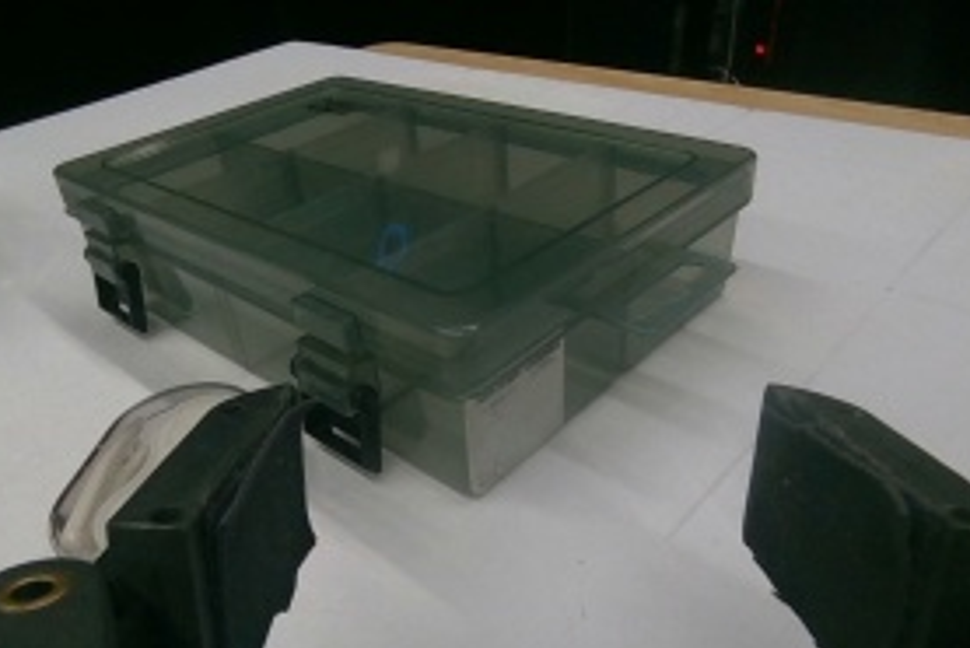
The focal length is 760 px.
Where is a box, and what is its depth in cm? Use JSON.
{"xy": [435, 253], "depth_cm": 20.4}
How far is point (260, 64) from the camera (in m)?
0.56
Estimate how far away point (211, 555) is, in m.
0.07
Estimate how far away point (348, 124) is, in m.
0.29
